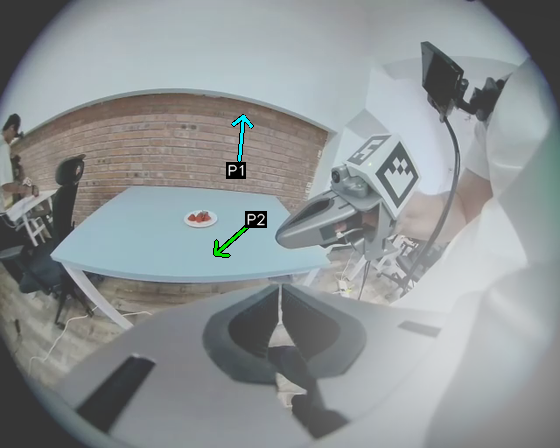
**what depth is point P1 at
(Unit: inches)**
30.0 in

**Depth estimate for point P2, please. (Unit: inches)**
16.6 in

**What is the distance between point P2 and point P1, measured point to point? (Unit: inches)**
36.0 in

